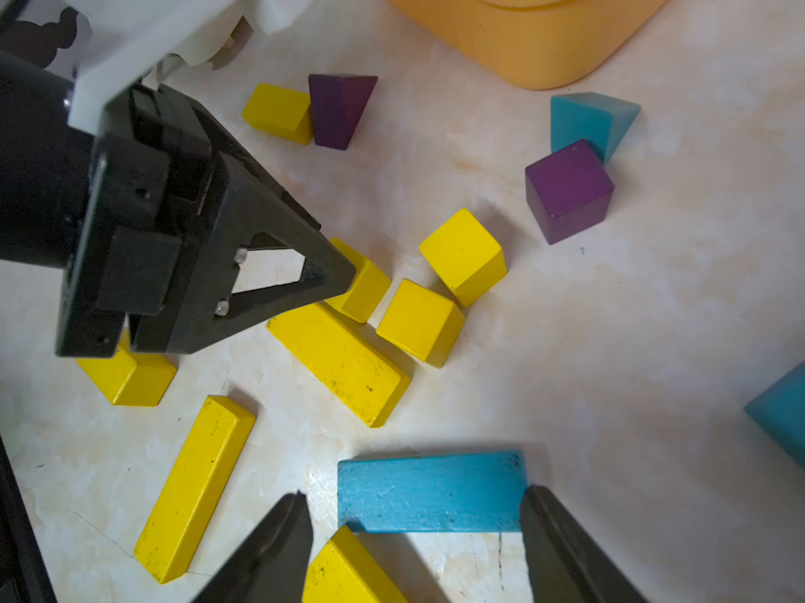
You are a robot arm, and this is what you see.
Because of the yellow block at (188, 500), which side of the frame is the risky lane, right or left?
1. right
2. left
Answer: 2.
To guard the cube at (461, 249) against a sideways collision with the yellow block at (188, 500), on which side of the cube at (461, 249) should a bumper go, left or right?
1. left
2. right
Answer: 1.
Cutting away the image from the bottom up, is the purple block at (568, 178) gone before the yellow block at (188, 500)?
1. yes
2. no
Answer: 2.
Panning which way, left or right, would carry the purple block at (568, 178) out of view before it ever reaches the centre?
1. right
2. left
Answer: 2.
